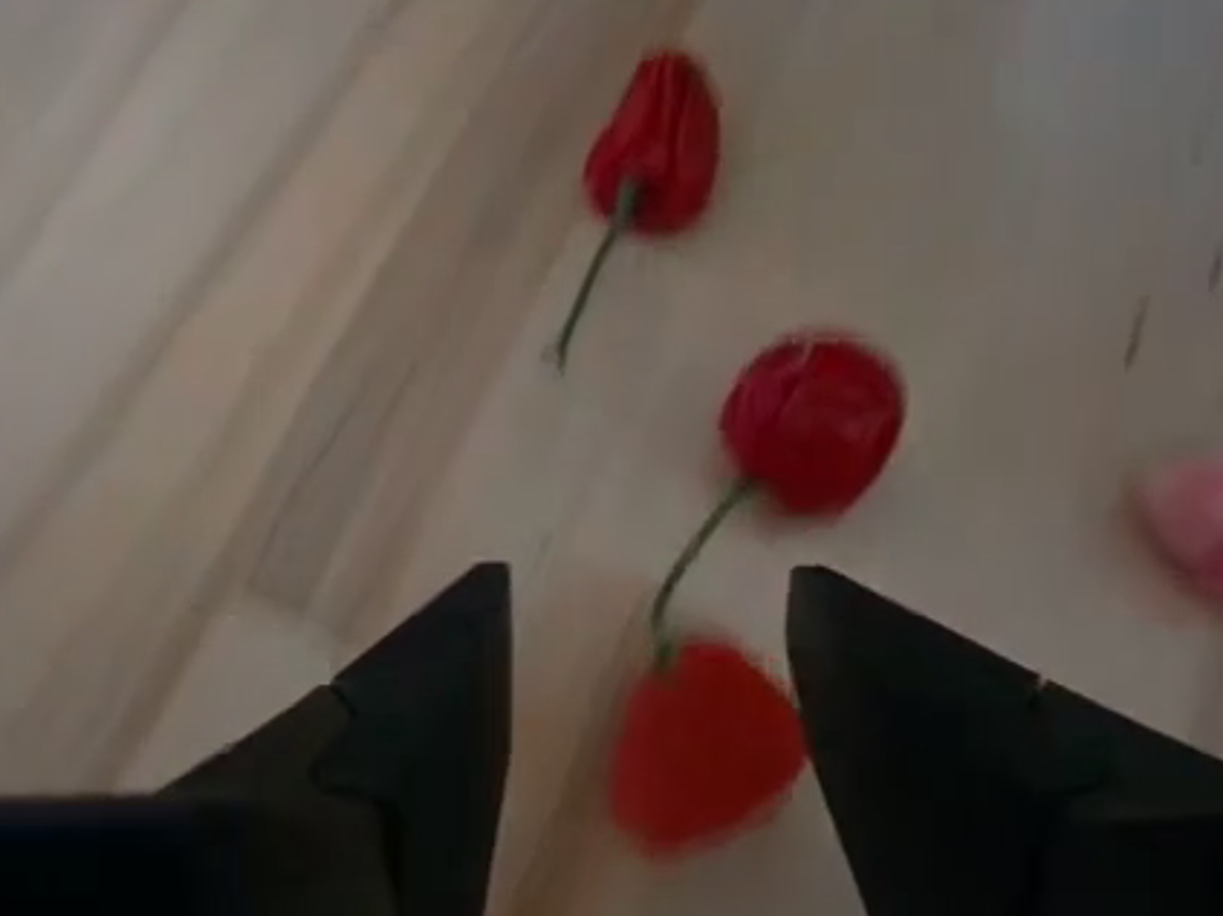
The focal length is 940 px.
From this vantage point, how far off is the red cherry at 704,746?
11.6 centimeters

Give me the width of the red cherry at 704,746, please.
2.7 centimeters

